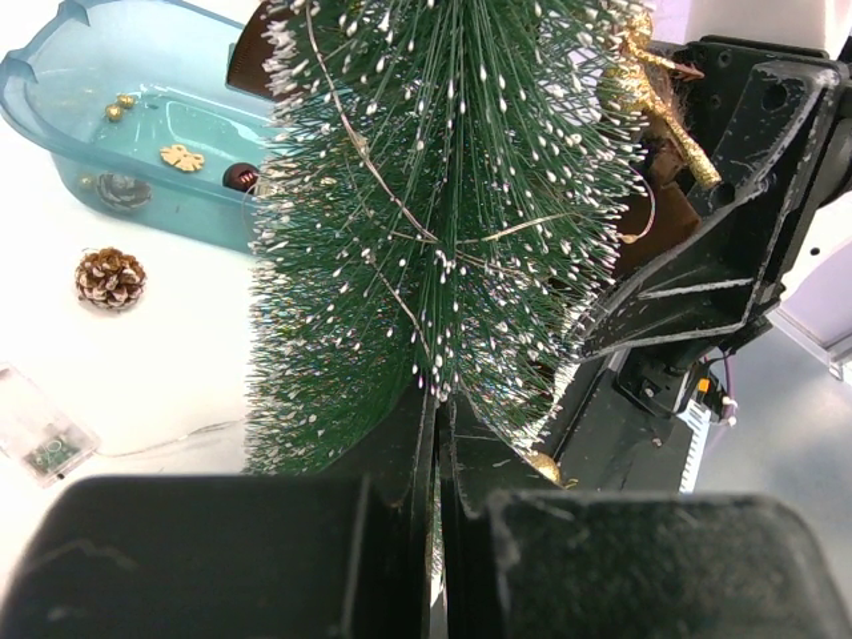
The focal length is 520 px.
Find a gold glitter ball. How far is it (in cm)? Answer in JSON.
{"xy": [113, 112], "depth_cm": 47.8}
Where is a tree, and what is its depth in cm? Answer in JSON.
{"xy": [447, 176], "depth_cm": 12.0}
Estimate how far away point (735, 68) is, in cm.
18.7
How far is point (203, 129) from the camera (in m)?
0.522
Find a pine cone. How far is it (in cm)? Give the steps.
Pixel: (111, 276)
Edge pixels: (98, 307), (121, 251)
Span in pixels = √((121 − 98)² + (307 − 251)²) = 61 px
True span ≈ 4.3 cm
Depth = focal length × true span / span in pixels = 520 × 4.3 / 61 = 36.7 cm
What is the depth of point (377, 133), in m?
0.117
